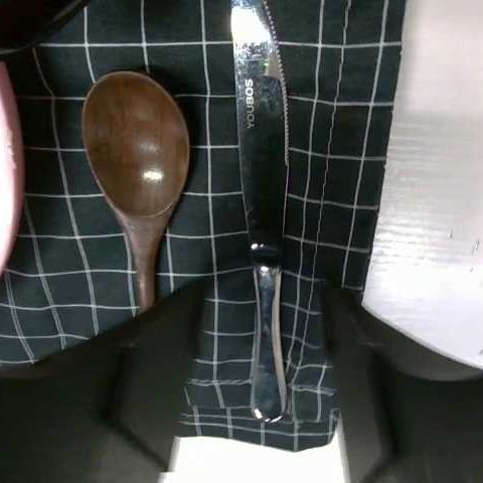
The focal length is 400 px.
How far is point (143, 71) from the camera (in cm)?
11.6
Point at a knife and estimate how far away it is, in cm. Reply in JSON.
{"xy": [263, 126], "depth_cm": 12.4}
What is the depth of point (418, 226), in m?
0.146
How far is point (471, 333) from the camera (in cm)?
16.8
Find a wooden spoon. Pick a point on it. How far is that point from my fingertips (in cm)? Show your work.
Where the fingertips would meet: pixel (262, 289), depth ≈ 14.9 cm
Wooden spoon: pixel (135, 133), depth ≈ 12.1 cm
Forward = object depth - fingertip depth = 12.1 - 14.9 = -2.8 cm
Right of the fingertips ≈ -3.8 cm
Down from the fingertips ≈ -5.1 cm
Distance = √(forward² + right² + down²) = √((-2.8)² + (-3.8)² + (-5.1)²) = 6.9 cm
